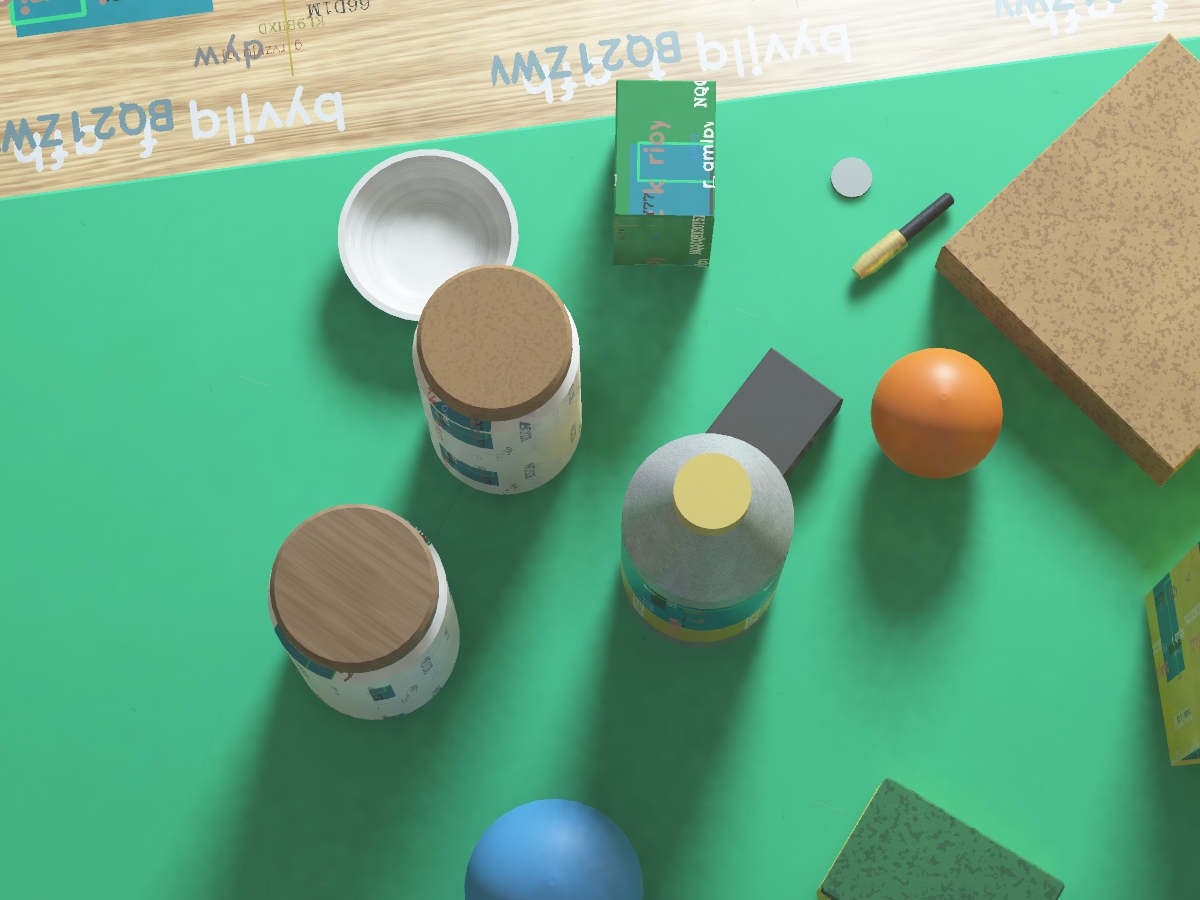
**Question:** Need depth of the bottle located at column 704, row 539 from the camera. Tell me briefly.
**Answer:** Approximately 1.13 meters.

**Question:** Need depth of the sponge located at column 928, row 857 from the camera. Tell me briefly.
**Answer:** Approximately 1.21 meters.

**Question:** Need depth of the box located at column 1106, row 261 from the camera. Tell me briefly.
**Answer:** Approximately 1.26 meters.

